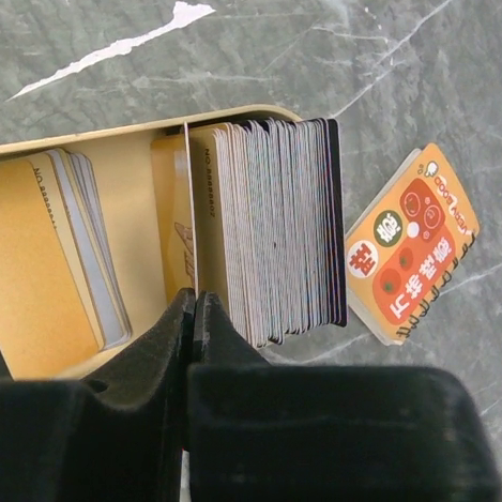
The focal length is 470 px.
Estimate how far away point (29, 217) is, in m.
0.18
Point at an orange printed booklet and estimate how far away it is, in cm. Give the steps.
Pixel: (411, 241)
Edge pixels: (357, 313), (456, 177)
Size in pixels = √((456 − 357)² + (313 − 177)²) = 168 px
Actual size ≈ 11.0 cm
Distance = focal length × actual size / size in pixels = 470 × 11.0 / 168 = 30.8 cm
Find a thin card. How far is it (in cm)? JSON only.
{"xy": [187, 202], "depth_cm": 18.5}
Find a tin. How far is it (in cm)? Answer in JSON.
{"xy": [130, 202], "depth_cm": 20.8}
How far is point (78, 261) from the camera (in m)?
0.19
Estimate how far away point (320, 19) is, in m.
0.25
